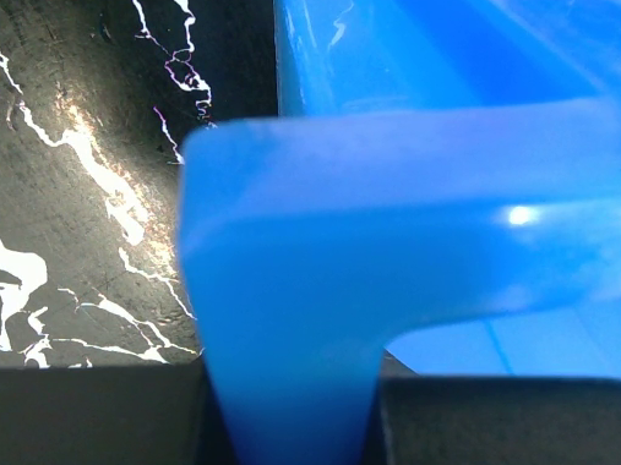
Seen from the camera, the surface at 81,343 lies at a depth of 22 cm.
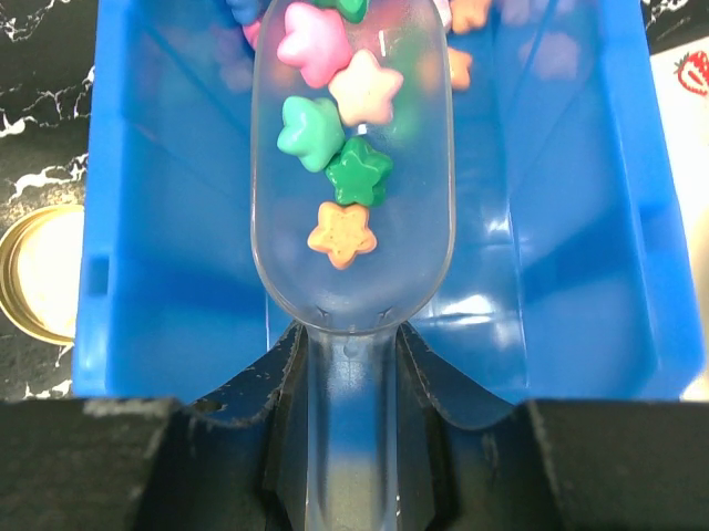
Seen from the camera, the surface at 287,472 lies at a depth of 8 cm.
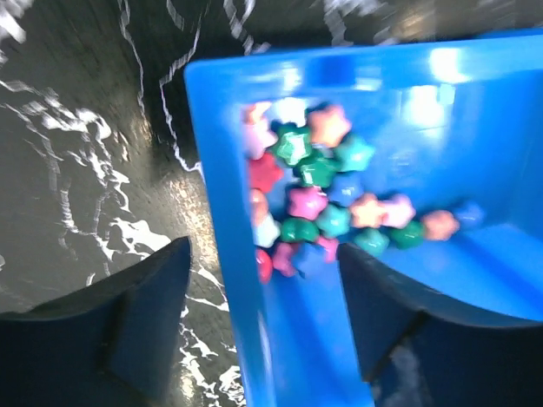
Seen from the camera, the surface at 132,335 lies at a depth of 9 cm.
